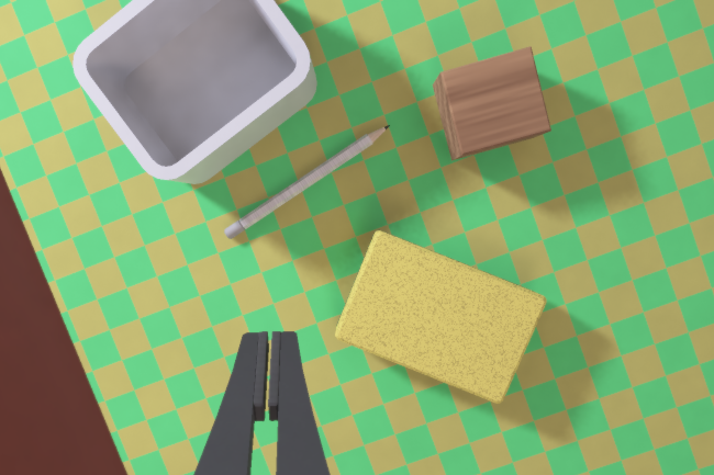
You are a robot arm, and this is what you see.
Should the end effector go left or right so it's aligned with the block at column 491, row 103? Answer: right
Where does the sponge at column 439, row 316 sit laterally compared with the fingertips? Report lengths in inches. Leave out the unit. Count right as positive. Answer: 3.6
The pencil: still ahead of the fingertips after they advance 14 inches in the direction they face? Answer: No.
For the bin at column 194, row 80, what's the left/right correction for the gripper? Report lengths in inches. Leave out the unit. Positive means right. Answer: -2.4
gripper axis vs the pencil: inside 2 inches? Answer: No.
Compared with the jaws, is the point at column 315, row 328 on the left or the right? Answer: right
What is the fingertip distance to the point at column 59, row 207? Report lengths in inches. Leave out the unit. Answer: 12.5
